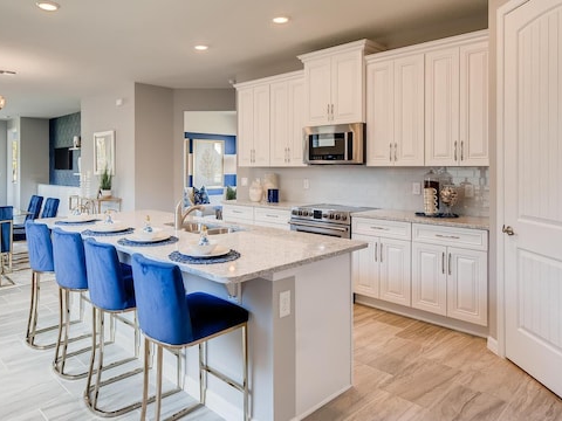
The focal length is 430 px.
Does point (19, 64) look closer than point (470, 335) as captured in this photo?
No

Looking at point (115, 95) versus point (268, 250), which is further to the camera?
point (115, 95)

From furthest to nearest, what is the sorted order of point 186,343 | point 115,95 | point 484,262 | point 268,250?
point 115,95 > point 484,262 > point 268,250 > point 186,343

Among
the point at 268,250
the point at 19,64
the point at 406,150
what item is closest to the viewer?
the point at 268,250

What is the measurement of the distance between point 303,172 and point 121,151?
3.24m

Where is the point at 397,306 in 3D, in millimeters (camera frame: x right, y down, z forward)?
(1053, 881, 4048)

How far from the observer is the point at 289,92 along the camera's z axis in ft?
16.3

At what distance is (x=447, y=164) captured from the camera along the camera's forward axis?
3.82 m

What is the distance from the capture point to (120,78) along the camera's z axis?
6.18 m

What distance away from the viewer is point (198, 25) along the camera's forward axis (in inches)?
155

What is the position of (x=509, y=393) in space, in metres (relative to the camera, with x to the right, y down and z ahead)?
(1.33, 1.07, 2.65)

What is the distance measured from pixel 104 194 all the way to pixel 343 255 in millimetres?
5424

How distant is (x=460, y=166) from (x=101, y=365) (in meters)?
3.20

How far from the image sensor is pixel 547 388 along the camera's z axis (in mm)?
2696

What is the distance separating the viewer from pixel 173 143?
6.93 meters

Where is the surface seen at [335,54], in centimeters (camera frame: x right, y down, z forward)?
(54, -156, 438)

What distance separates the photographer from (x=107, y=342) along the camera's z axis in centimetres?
319

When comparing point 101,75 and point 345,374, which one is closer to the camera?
point 345,374

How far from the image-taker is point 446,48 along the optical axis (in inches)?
148

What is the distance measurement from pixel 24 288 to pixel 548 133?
5080mm

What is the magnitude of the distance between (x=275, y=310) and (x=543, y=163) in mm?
1833

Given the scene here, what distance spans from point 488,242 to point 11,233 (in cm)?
497

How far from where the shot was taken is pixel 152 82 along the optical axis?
21.1 feet
